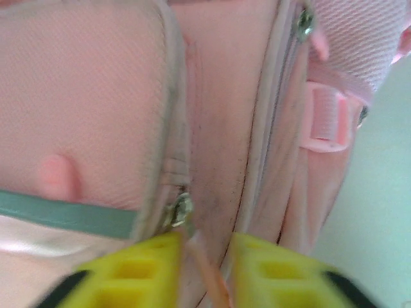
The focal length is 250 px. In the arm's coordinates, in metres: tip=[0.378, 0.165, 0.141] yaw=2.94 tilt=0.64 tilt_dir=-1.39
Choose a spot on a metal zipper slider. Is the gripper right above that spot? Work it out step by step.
Metal zipper slider: at (180, 211)
Going straight down, the gripper lands at: (214, 238)
Offset right in the picture ≈ -0.009 m
Offset up in the picture ≈ 0.013 m
Picture right, in the arm's axes = (cos(yaw), sin(yaw)) = (cos(2.94), sin(2.94)) = (-0.980, 0.200)
Picture up, in the arm's axes = (-sin(yaw), cos(yaw)) = (-0.200, -0.980)
Move = offset right × picture right + offset up × picture up = -0.009 × (-0.980, 0.200) + 0.013 × (-0.200, -0.980) = (0.006, -0.015) m
Goal = tip + move = (0.378, 0.165) + (0.006, -0.015) = (0.384, 0.150) m
Distance to move = √(0.006² + (-0.015)²) = 0.016 m
Lined up (within 0.02 m)? 0.016 < 0.02, so yes
